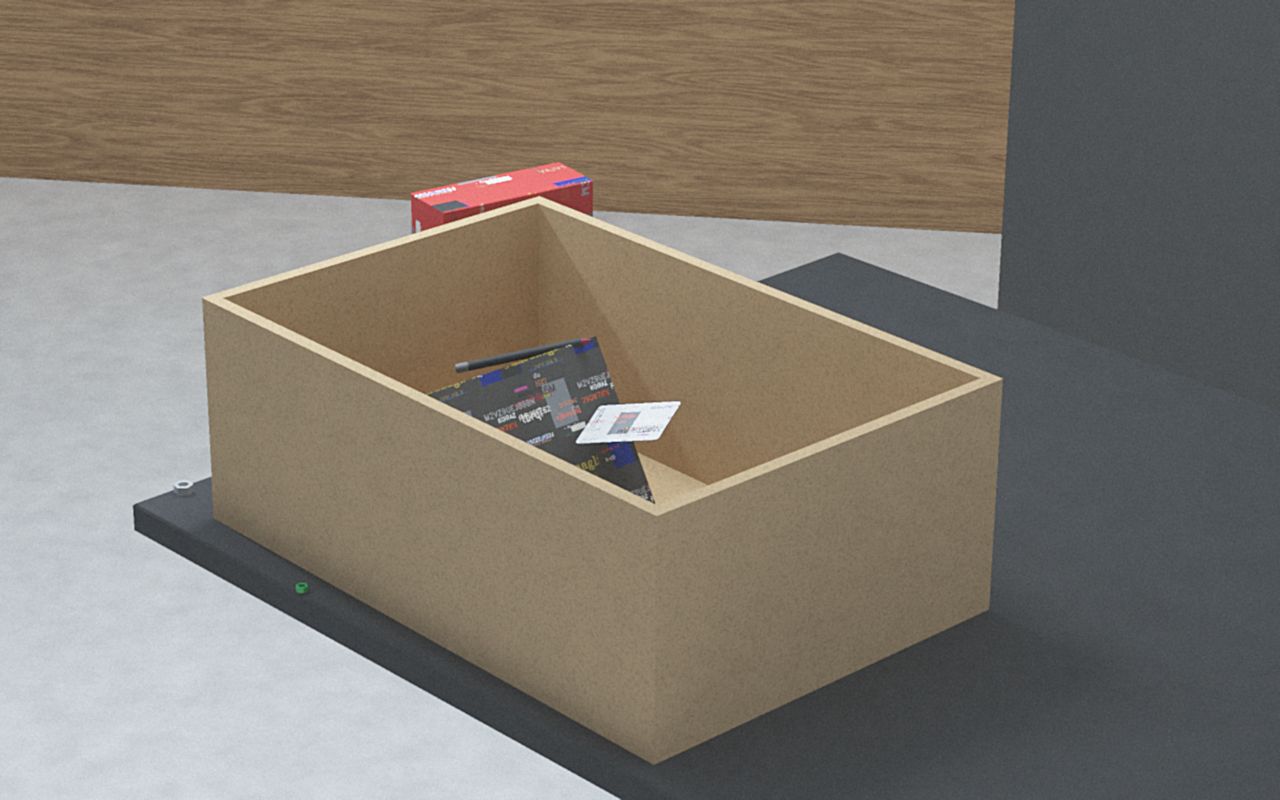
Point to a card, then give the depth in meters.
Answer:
(628, 422), 2.761 meters

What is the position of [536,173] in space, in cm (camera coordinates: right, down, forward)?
(-10.3, -22.5, 307.7)

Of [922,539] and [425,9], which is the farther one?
[425,9]

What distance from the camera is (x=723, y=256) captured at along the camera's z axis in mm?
5719

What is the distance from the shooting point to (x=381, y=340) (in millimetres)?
2927

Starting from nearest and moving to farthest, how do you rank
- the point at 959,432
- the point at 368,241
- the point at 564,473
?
the point at 564,473 < the point at 959,432 < the point at 368,241

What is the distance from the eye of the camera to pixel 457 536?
2583mm

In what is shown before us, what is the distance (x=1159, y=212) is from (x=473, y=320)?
1.780 meters

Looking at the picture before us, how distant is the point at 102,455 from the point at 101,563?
0.382m

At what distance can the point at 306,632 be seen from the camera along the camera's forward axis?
4362mm

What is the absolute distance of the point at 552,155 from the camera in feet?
19.363

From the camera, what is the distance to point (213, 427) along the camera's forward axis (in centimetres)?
282.6

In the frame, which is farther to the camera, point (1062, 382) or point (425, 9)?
point (425, 9)

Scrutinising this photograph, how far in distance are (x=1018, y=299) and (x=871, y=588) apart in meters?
2.230

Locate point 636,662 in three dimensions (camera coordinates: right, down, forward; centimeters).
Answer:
(-0.3, 20.7, 244.6)

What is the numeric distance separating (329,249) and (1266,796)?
3526 mm

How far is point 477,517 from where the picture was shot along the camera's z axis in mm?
2554

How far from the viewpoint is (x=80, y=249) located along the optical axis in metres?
5.727
